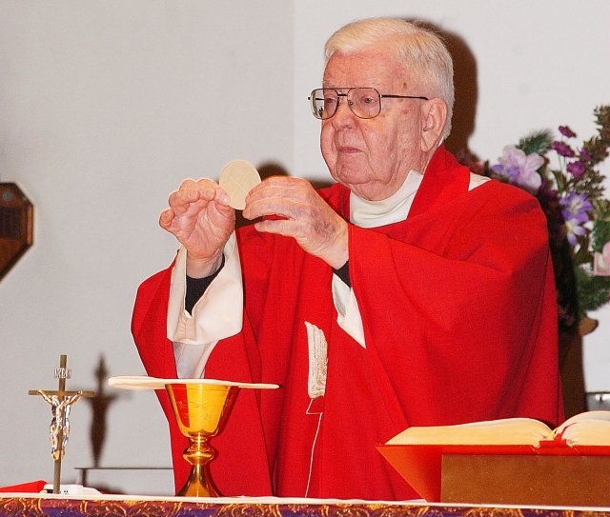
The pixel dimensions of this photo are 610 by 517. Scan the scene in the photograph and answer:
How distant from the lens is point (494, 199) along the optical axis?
6.30 m

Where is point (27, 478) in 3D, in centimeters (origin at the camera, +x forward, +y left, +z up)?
(1040, 151, -119)

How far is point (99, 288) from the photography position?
10.6 m

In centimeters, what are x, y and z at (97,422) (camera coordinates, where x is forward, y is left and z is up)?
(1040, 112, -89)

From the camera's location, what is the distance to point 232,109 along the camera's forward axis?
1065cm

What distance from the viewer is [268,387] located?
457 centimetres

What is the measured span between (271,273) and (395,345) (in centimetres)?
165

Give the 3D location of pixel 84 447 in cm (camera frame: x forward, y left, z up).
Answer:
(1039, 119, -102)

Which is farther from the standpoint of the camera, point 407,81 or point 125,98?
point 125,98

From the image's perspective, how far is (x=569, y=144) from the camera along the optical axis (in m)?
9.48

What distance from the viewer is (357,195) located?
6.81 metres

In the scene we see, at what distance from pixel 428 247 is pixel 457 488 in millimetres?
2874

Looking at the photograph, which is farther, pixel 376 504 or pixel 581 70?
pixel 581 70

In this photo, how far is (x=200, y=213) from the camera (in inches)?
228

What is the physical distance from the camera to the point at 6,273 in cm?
1092

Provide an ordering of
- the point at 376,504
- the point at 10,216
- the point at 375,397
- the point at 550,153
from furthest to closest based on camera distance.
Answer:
the point at 10,216, the point at 550,153, the point at 375,397, the point at 376,504

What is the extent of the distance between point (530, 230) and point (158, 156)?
16.4 ft

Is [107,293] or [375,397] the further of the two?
[107,293]

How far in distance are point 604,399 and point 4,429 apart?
3.79 m

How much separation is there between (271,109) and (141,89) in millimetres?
767

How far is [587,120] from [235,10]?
2293 millimetres

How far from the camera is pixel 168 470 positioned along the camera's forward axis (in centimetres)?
970

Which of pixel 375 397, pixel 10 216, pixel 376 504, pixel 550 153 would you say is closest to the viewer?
pixel 376 504
